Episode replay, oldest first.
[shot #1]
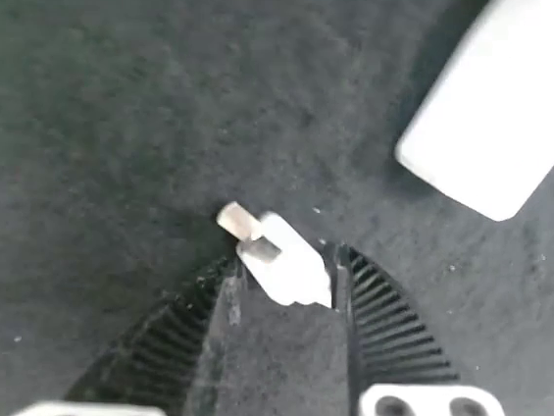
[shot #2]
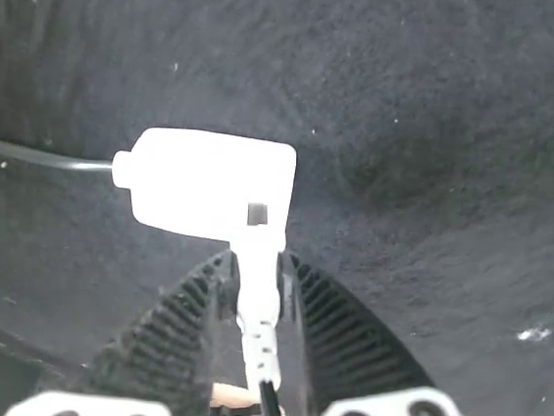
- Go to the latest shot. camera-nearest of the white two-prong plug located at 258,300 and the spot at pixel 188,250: white two-prong plug located at 258,300
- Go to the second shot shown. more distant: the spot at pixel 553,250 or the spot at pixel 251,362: spot at pixel 553,250
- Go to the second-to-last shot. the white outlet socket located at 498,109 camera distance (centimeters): 10.2
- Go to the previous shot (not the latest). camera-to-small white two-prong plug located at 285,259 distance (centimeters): 11.5
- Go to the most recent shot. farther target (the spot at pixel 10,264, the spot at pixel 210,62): spot at pixel 10,264
